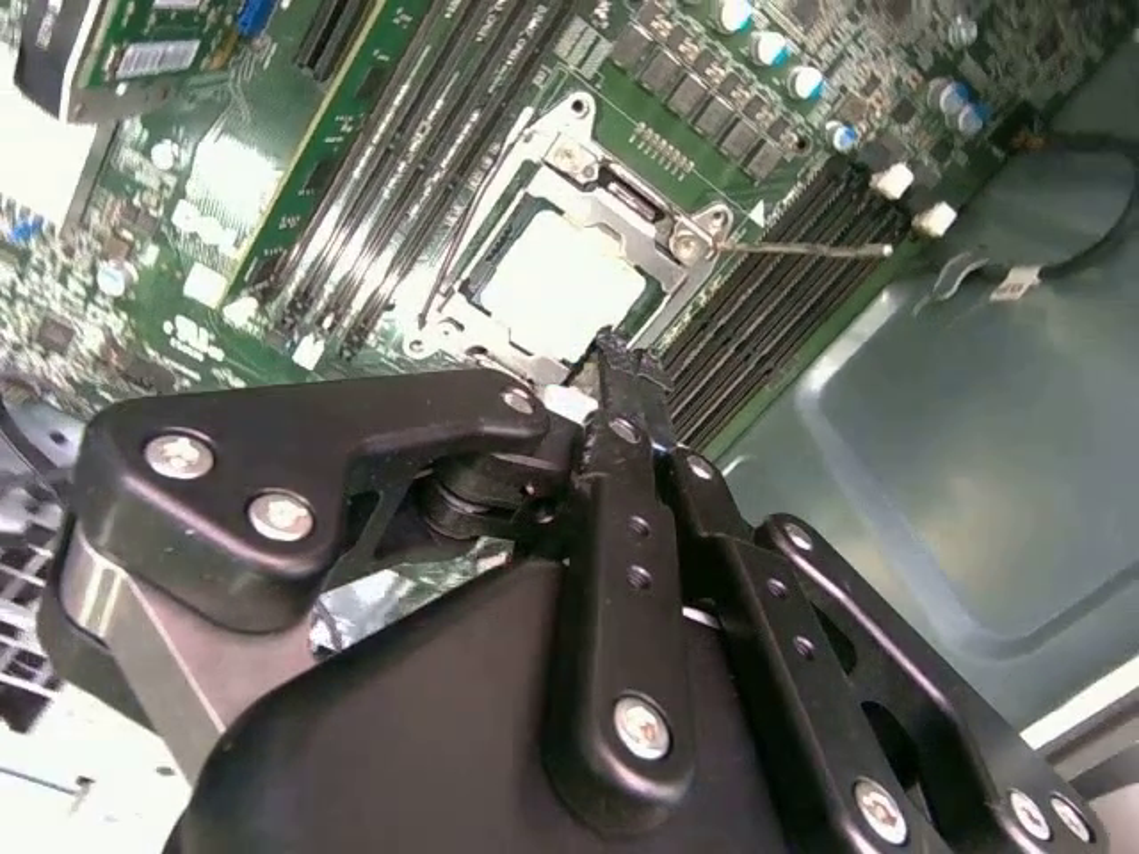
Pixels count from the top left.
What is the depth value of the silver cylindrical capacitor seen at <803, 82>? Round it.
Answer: 20cm
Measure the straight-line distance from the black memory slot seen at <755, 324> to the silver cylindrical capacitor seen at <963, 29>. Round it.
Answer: 10cm
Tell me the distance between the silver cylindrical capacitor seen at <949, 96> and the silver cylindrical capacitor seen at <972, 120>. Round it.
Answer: 1cm
